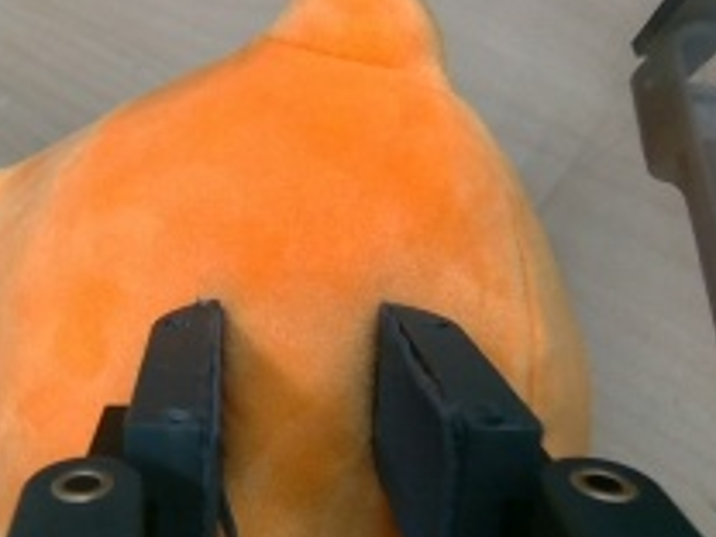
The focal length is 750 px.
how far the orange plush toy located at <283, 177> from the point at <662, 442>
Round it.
15 centimetres

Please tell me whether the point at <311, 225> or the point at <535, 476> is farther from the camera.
the point at <311, 225>

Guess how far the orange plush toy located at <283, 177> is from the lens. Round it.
12 centimetres

